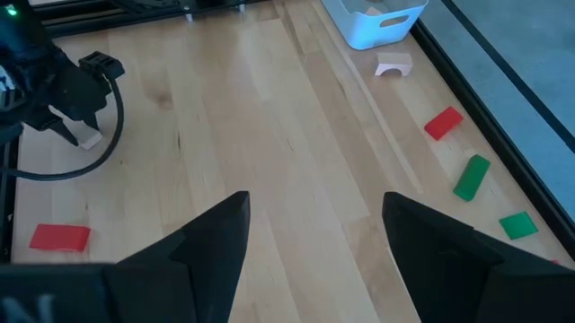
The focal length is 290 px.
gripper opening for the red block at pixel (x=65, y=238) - 0.031 meters
